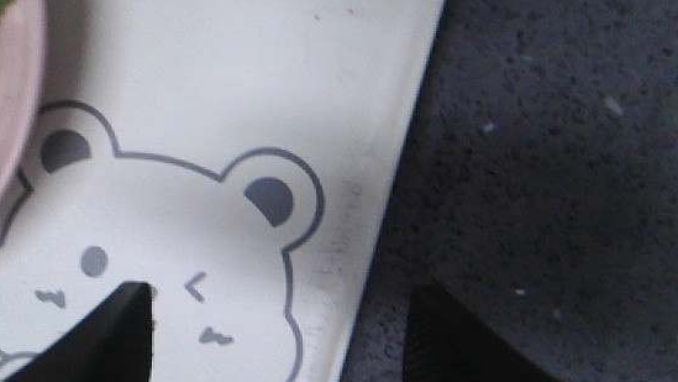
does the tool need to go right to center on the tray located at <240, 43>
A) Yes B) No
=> B)
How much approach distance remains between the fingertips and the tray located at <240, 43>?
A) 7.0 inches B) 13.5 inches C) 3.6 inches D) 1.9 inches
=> C)
